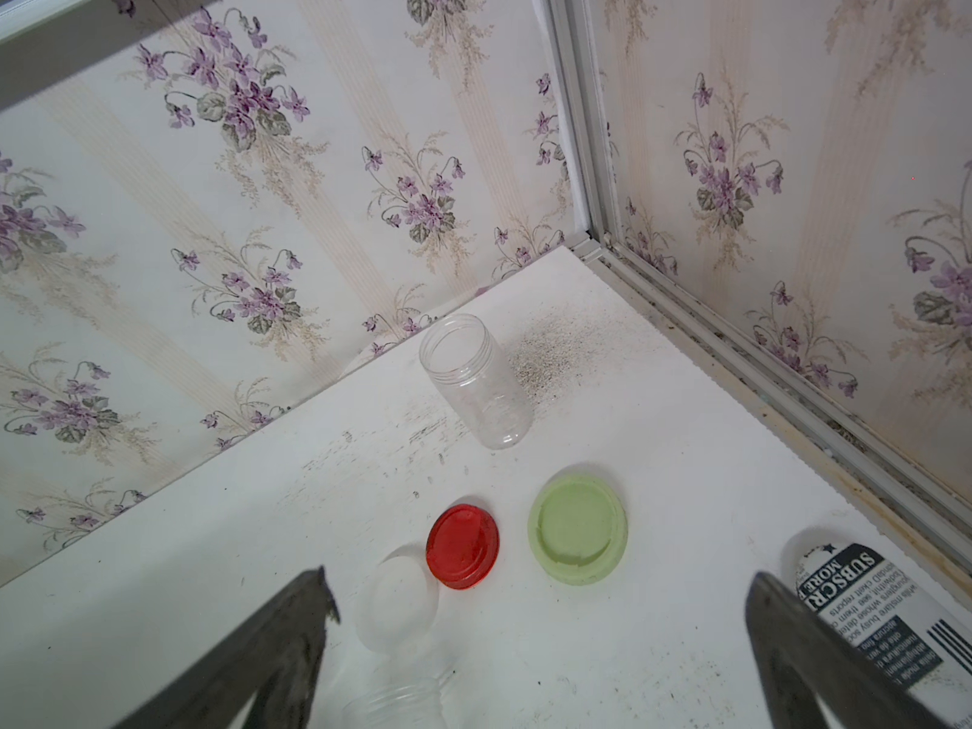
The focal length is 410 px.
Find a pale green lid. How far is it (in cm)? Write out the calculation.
Location: (576, 530)
Opposite edges: (529, 517), (627, 538)
Span in the image = √((627 - 529)² + (538 - 517)²) = 100 px
Physical span ≈ 8.1 cm
Distance from the camera = focal length × physical span / span in the image = 410 × 8.1 / 100 = 33.2 cm
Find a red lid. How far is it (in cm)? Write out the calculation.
Location: (463, 545)
Opposite edges: (430, 530), (494, 563)
Span in the image = √((494 - 430)² + (563 - 530)²) = 72 px
Physical span ≈ 6.5 cm
Distance from the camera = focal length × physical span / span in the image = 410 × 6.5 / 72 = 37.0 cm
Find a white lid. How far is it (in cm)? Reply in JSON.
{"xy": [397, 606], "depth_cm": 33.7}
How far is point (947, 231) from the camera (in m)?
0.249
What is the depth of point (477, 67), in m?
0.468
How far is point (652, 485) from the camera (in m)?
0.346
